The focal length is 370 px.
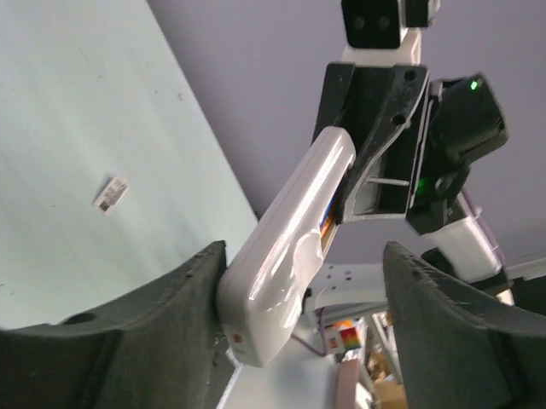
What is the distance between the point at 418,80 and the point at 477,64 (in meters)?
0.549

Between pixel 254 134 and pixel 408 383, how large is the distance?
0.754 meters

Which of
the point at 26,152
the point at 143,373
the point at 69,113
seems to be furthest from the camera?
the point at 69,113

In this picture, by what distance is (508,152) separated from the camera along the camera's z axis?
0.683 metres

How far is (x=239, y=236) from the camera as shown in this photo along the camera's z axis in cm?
74.7

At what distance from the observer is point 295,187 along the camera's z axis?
0.165 meters

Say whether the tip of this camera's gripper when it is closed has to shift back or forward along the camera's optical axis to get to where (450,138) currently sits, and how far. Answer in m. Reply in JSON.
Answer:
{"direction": "forward", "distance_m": 0.150}

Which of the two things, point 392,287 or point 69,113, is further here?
point 69,113

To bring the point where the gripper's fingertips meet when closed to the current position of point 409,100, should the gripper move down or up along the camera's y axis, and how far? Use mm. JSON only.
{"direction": "up", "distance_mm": 84}

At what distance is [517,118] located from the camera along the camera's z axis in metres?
0.661

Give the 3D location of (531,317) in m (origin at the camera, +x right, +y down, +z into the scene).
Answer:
(0.056, 0.025, 0.073)

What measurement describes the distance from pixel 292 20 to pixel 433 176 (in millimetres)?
530

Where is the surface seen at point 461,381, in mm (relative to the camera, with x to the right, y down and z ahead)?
(38, 36, 71)

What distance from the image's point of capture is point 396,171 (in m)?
0.239

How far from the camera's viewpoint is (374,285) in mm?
538

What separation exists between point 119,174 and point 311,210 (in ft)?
1.399

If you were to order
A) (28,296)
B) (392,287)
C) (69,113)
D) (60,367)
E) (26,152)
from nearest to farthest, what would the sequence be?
(60,367) < (392,287) < (28,296) < (26,152) < (69,113)

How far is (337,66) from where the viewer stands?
25.2 cm

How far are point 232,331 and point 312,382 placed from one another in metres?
0.760

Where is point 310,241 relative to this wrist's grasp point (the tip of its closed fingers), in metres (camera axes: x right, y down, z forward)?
(0.003, -0.003, 0.008)

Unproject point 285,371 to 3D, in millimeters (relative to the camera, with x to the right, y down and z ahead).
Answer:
(25, 327, 714)

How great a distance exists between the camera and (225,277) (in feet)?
0.435

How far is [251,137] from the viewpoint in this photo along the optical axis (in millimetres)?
834

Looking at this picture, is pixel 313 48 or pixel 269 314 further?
pixel 313 48

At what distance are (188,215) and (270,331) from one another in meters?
0.509

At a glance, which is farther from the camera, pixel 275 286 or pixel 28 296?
pixel 28 296

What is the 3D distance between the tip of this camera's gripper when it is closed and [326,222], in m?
0.036
